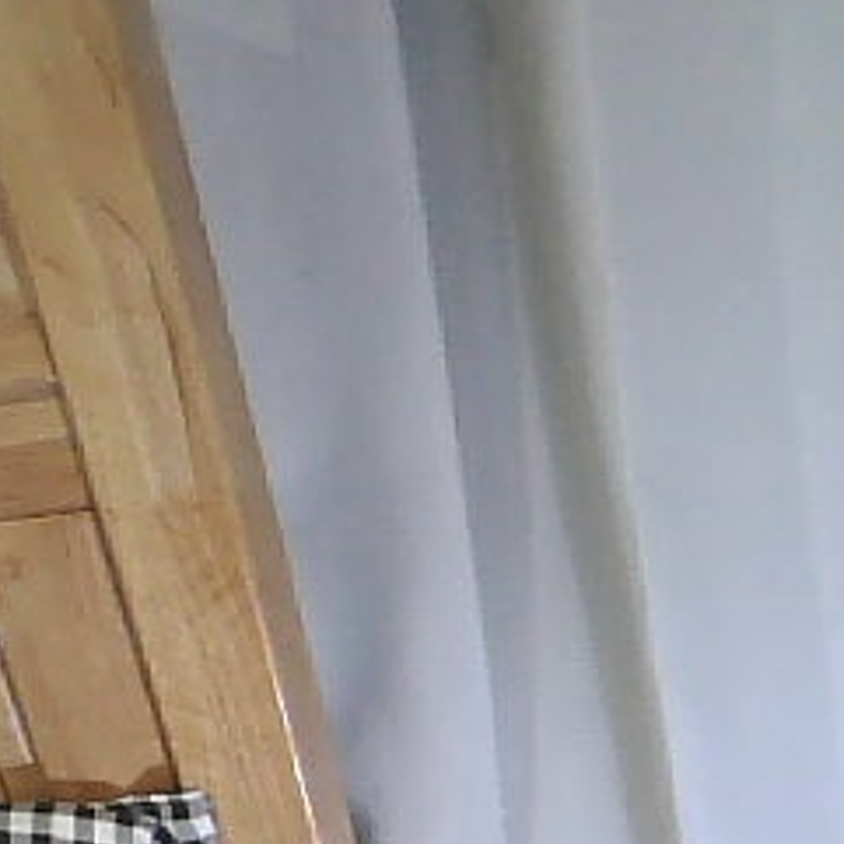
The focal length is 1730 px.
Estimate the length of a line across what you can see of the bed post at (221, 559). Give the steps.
Actual size ≈ 7.7 cm
Edge pixels: (122, 585), (281, 544)
Apparent size = √((281 − 122)² + (585 − 544)²) = 164 px
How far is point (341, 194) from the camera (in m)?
0.843
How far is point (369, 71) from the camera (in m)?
0.818
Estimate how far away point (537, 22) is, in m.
0.742
